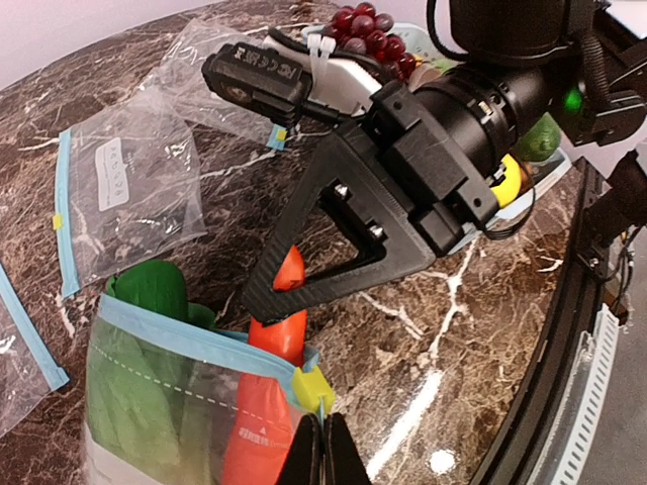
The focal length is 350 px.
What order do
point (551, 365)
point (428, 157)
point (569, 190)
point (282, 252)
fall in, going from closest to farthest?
point (428, 157), point (282, 252), point (551, 365), point (569, 190)

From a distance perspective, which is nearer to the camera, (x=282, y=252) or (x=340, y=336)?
(x=282, y=252)

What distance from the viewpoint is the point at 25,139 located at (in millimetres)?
284

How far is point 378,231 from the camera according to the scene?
13.4cm

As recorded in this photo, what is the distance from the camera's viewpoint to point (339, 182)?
0.134m

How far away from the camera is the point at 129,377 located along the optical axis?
12.1 cm

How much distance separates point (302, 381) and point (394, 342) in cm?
16.7

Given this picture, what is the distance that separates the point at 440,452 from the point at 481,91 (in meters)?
0.245

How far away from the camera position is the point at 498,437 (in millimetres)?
232

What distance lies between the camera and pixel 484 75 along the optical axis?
143mm

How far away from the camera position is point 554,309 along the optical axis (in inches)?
12.33

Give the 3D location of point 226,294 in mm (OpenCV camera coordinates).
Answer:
(-66, 38, 254)

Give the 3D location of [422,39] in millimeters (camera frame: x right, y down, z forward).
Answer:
(153, -291, 420)

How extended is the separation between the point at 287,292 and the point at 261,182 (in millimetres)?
194

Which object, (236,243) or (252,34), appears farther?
(252,34)

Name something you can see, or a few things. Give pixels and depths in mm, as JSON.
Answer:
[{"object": "light-blue zipper", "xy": [193, 338], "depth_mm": 116}, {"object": "red-orange vegetable", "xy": [281, 331], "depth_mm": 144}]

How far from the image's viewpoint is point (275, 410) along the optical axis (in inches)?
4.43

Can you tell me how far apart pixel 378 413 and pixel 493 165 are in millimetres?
185
